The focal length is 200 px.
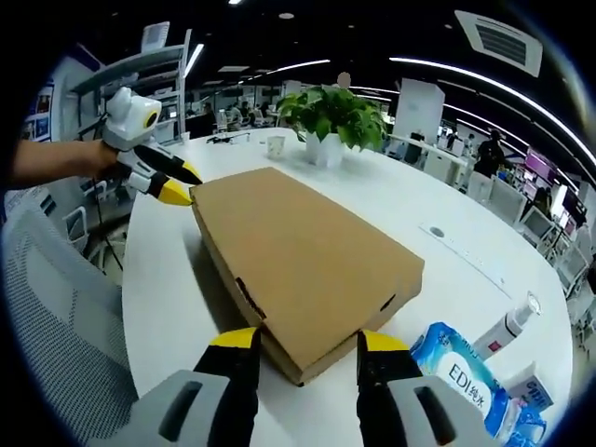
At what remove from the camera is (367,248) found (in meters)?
0.161

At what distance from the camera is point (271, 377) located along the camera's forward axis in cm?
15.5

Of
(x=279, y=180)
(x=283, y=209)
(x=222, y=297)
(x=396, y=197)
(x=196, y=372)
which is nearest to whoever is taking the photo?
(x=196, y=372)

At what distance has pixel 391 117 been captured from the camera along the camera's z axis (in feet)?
14.924

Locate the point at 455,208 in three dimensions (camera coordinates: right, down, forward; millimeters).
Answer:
(525, -110, 545)

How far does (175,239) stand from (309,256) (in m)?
0.280

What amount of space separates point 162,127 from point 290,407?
233.3cm

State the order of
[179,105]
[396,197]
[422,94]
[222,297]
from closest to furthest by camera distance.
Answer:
[222,297] → [396,197] → [179,105] → [422,94]

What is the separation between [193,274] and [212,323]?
0.089 metres

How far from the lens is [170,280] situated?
22.7 cm

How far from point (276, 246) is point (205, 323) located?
0.135 metres

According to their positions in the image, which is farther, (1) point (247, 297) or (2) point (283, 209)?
(2) point (283, 209)

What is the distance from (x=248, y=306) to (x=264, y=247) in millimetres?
52

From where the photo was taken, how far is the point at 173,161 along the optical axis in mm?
238

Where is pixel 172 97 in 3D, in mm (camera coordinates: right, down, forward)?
(-1382, -1461, 1258)

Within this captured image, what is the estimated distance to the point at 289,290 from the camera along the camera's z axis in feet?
0.403

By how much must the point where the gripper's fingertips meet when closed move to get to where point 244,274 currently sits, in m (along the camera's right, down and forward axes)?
(-0.055, -0.031, 0.002)

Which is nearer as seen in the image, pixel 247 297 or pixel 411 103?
pixel 247 297

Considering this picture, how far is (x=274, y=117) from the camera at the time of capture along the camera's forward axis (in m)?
5.018

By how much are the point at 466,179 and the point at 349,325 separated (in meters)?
3.047

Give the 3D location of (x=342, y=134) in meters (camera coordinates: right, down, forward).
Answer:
(0.104, -0.311, 0.519)

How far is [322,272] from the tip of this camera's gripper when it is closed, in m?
0.033

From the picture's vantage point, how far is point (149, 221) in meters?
0.332

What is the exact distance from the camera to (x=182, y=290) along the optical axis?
220mm

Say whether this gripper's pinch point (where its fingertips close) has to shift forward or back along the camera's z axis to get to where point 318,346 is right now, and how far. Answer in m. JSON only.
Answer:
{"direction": "back", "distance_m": 0.033}

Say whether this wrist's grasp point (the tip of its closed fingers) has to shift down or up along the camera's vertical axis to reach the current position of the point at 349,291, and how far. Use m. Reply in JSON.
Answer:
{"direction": "up", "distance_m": 0.020}

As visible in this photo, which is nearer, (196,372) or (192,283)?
(196,372)
